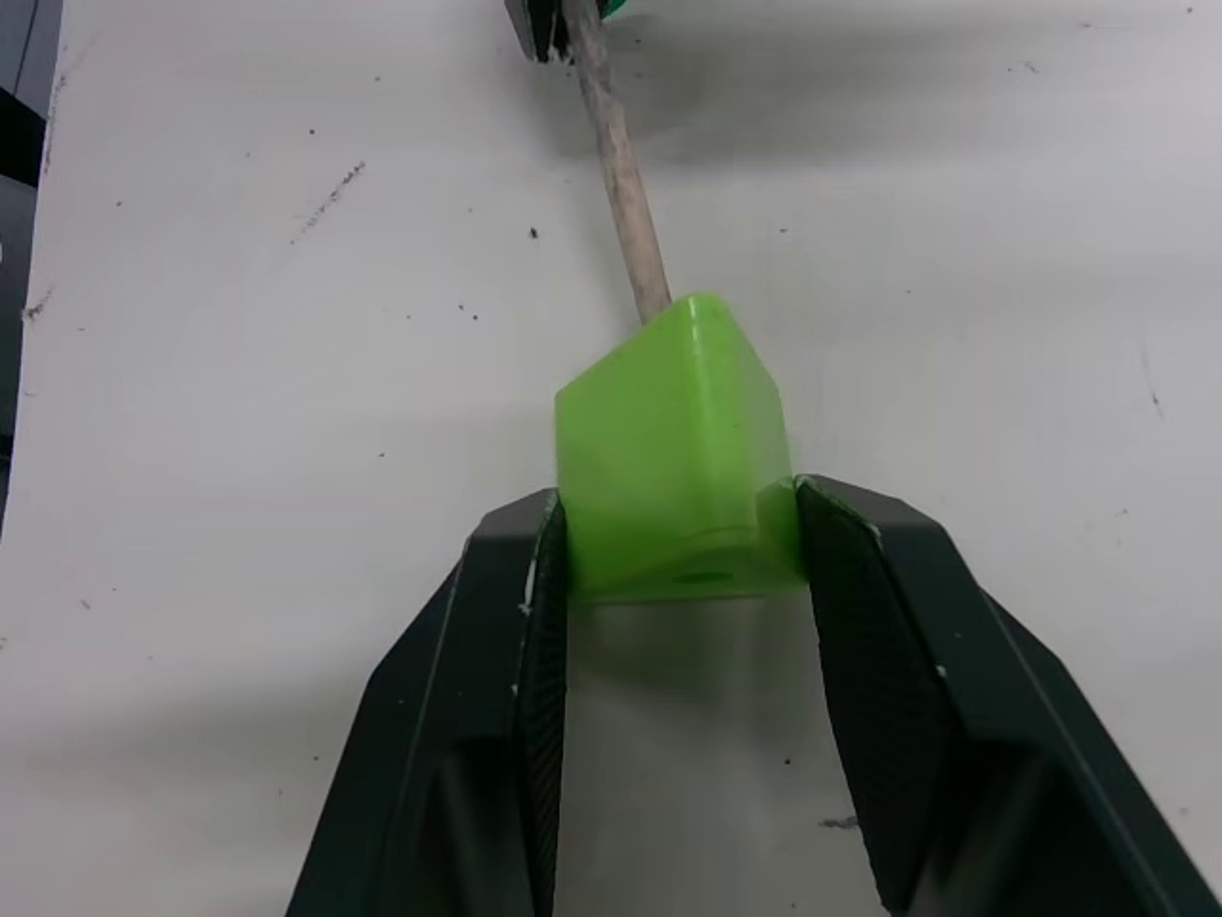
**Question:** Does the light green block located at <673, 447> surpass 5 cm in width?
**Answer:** No

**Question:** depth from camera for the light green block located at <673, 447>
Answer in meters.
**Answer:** Approximately 0.080 m.

